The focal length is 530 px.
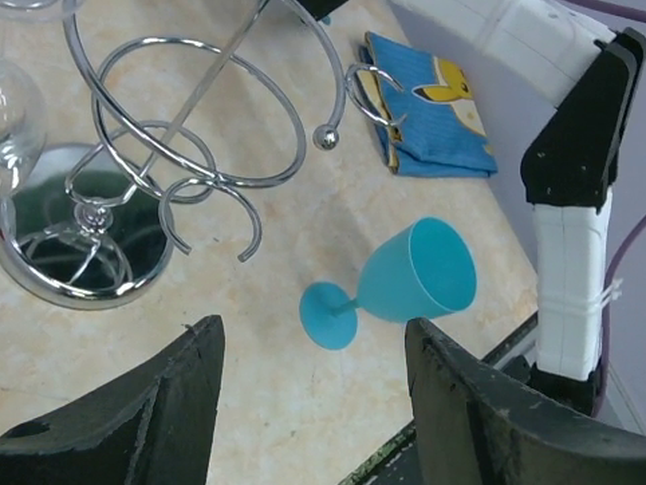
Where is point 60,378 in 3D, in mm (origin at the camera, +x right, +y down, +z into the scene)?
(-200, 104, 388)

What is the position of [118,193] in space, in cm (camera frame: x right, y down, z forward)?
(-17.8, -4.2, 45.3)

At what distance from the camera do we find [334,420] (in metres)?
0.516

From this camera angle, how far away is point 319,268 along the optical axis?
0.579 metres

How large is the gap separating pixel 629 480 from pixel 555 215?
0.470m

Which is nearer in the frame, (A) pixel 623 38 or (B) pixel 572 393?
(A) pixel 623 38

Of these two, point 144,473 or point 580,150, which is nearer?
point 144,473

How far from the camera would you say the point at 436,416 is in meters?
0.110

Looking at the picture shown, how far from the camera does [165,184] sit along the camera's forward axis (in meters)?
0.505

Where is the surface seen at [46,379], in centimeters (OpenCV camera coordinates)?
(-20.8, 10.3, 38.2)

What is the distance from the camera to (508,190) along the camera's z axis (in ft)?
2.810

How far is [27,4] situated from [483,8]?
1.149 feet

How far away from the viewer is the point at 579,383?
52.4cm

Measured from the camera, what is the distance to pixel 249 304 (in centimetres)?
51.0

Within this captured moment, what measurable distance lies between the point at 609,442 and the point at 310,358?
47.6 cm

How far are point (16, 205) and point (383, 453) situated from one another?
413 millimetres

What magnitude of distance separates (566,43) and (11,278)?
47.4 cm

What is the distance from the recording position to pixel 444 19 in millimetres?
462

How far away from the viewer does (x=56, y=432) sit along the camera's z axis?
7.0cm

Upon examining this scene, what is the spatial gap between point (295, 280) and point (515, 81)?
526 mm

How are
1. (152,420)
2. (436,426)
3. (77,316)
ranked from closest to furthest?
(152,420) < (436,426) < (77,316)

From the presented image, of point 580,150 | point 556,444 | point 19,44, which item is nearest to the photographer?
point 556,444

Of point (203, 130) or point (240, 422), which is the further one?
point (203, 130)
